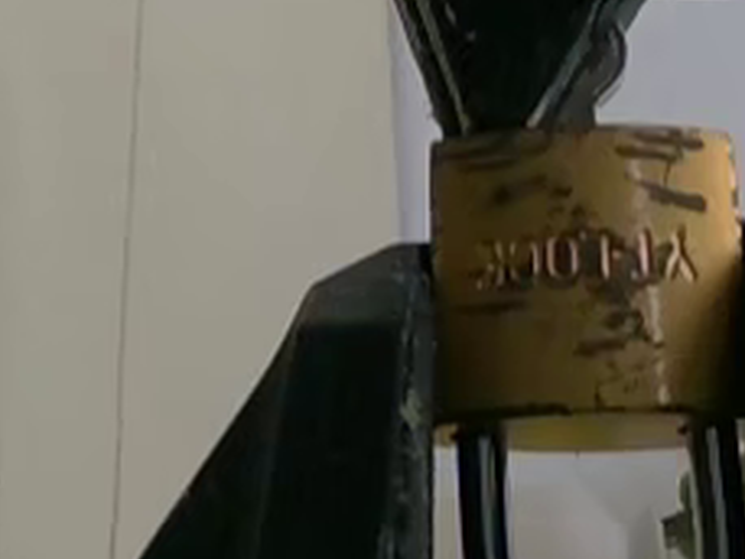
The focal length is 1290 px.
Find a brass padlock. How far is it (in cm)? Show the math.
Location: (587, 248)
Endpoints: (587, 131), (587, 450)
Size in pixels = 450 − 131 = 319 px
True size ≈ 2.4 cm
Depth = focal length × true size ÷ size in pixels = 1290 × 2.4 ÷ 319 = 9.7 cm
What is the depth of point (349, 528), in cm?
6.7
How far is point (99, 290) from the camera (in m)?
0.343
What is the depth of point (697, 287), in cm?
9.4
